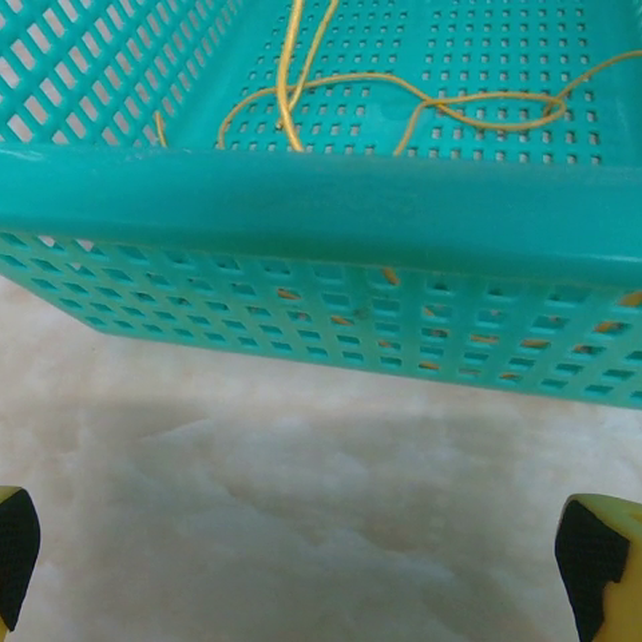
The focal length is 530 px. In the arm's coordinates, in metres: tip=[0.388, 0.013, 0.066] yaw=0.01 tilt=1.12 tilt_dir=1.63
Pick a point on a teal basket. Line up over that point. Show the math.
Teal basket: pixel (300, 194)
Where the gripper would land: (316, 583)
Offset right in the picture: about 0.005 m (measured parallel to the ground, though from here the point appears left of the landing spot)
Offset up in the picture: about 0.024 m
Picture right, in the arm's axes = (cos(yaw), sin(yaw)) = (cos(0.01), sin(0.01)) = (1.000, 0.010)
Picture up, in the arm's axes = (-sin(yaw), cos(yaw)) = (-0.010, 1.000)
Move = offset right * picture right + offset up * picture up = 0.005 * (1.000, 0.010) + 0.024 * (-0.010, 1.000) = (0.005, 0.024) m
Goal = tip + move = (0.388, 0.013) + (0.005, 0.024) = (0.393, 0.037) m
Distance to move = sqrt(0.005^2 + 0.024^2) = 0.025 m
Lined up already (within 0.02 m)? 0.025 >= 0.02, so no
